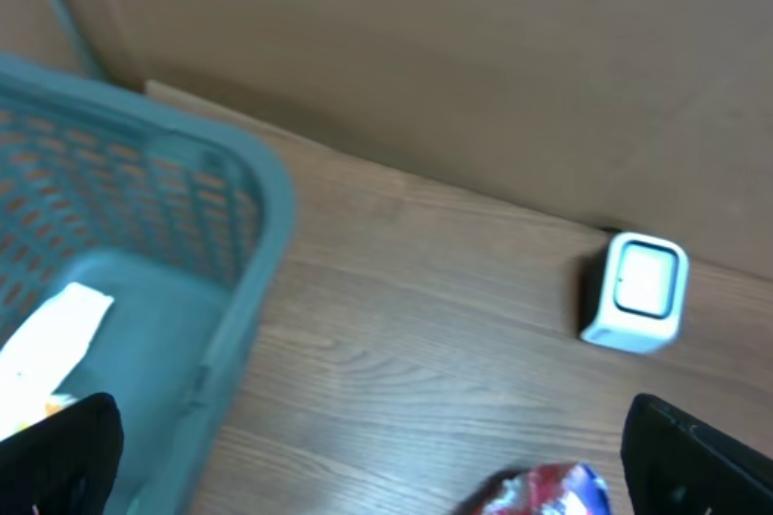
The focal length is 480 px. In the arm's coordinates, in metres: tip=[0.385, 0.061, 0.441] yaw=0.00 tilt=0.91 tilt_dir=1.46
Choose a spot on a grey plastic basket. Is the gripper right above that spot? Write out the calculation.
Grey plastic basket: pixel (65, 184)
Going straight down, the gripper lands at: (304, 467)
Offset right in the picture ~ -0.236 m
Offset up in the picture ~ 0.232 m
Picture right, in the arm's axes = (cos(yaw), sin(yaw)) = (cos(0.00), sin(0.00)) = (1.000, 0.000)
Picture up, in the arm's axes = (-sin(yaw), cos(yaw)) = (0.000, 1.000)
Move = offset right * picture right + offset up * picture up = -0.236 * (1.000, 0.000) + 0.232 * (0.000, 1.000) = (-0.236, 0.232) m
Goal = tip + move = (0.385, 0.061) + (-0.236, 0.232) = (0.149, 0.293) m
Distance to move = sqrt((-0.236)**2 + 0.232**2) = 0.331 m
Lined up (within 0.02 m)? 0.331 >= 0.02, so no
